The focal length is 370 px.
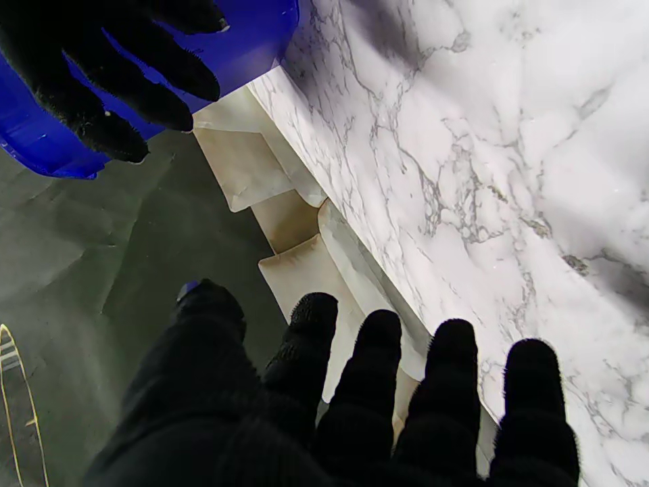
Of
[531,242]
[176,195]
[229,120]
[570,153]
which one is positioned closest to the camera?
[570,153]

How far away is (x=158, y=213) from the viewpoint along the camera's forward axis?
796 millimetres

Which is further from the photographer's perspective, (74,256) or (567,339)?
(74,256)

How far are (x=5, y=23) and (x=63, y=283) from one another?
2.164 ft

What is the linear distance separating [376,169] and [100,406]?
0.63 metres

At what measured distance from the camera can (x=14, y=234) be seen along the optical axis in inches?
30.19

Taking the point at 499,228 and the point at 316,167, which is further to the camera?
the point at 316,167

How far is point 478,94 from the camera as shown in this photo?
184 mm

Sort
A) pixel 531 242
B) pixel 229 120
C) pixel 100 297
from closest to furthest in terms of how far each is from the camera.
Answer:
pixel 531 242
pixel 100 297
pixel 229 120

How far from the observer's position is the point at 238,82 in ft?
1.24

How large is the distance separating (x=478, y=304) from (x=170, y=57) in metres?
0.28

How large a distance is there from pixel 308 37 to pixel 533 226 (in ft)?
0.84

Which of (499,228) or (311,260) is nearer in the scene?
(499,228)

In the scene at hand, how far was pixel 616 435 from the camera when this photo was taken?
21.5cm

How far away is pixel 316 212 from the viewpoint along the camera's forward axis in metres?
0.84

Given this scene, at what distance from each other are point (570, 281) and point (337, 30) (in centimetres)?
23.4

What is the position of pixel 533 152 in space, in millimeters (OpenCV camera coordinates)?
(97, -42, 169)

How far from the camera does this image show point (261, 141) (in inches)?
35.10

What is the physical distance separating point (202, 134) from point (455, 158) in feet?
2.57

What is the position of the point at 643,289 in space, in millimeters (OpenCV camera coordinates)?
(136, 20, 151)

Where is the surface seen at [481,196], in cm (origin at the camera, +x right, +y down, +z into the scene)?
(9.5, -2.8, 22.2)

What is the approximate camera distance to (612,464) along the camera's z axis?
23.3 centimetres

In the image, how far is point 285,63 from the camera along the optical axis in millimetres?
427
